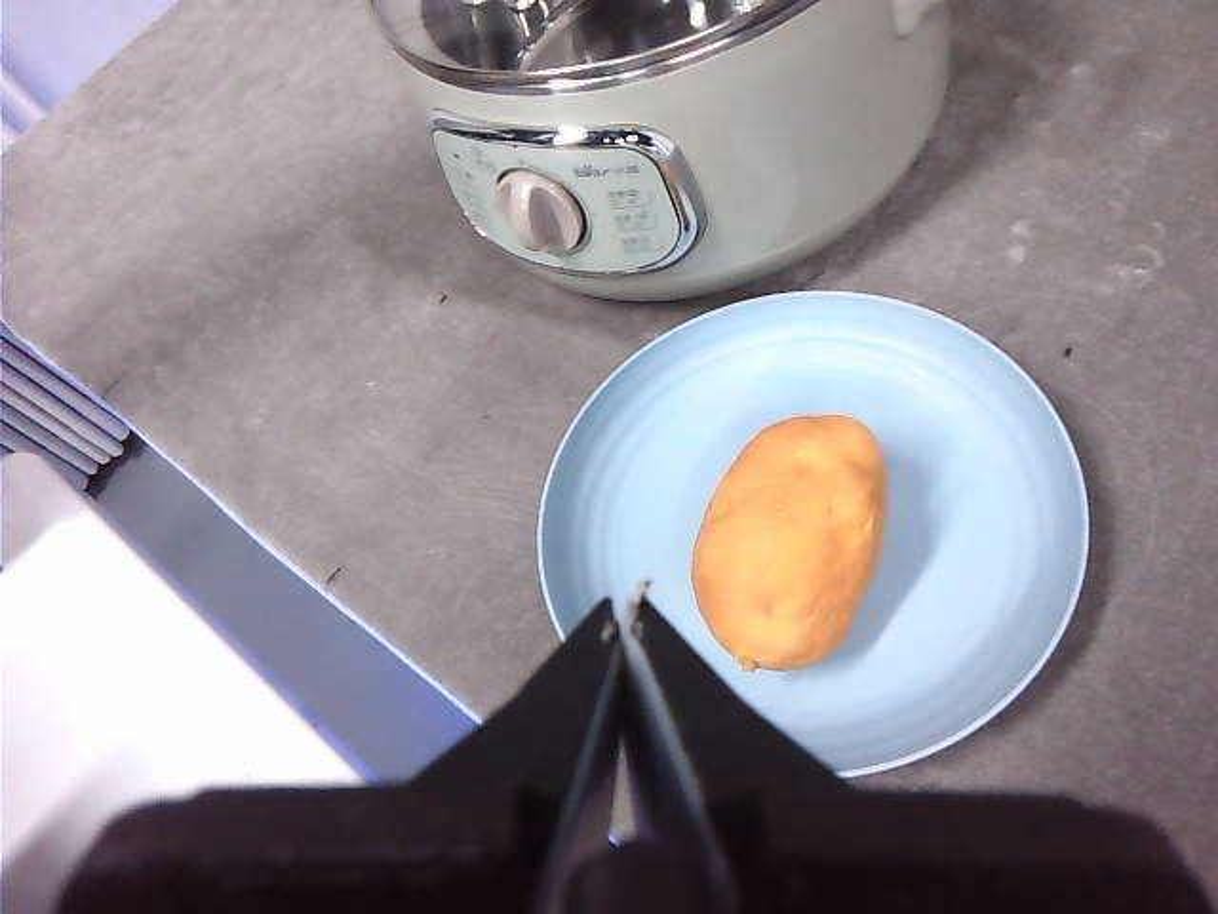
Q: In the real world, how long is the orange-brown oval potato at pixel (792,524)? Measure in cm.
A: 8.8 cm
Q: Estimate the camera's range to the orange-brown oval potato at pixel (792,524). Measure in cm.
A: 28.0 cm
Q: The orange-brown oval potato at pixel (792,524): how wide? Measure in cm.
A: 6.0 cm
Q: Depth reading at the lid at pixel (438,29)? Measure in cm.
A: 37.6 cm
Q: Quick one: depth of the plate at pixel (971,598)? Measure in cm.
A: 30.6 cm
